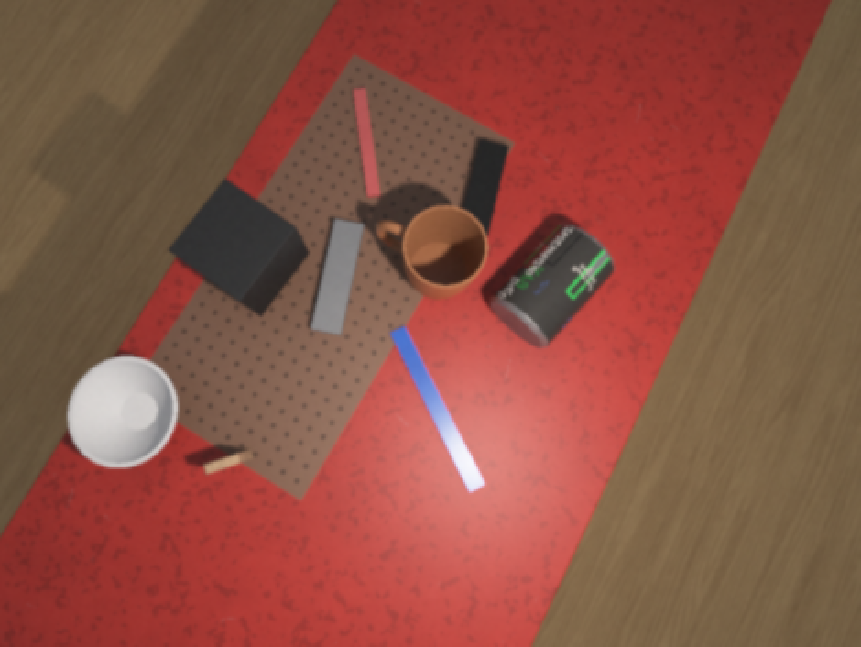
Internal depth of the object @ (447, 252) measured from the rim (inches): 3.8 in
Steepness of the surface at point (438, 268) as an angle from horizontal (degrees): 0 deg
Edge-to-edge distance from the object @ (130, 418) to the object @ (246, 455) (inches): 1.8 in
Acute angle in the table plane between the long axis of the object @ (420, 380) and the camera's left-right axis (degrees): 63 deg
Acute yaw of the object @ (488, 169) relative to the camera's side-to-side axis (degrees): 76 deg
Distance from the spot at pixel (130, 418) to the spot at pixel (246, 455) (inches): 5.2 in
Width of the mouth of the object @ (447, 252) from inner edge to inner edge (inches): 2.9 in
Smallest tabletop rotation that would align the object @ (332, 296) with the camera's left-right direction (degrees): 80 deg
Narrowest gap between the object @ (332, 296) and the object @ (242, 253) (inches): 0.8 in
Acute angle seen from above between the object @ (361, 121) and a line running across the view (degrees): 82 deg
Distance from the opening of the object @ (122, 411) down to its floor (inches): 1.5 in
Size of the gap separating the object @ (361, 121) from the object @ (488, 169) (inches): 3.6 in
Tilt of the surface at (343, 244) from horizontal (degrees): 0 deg
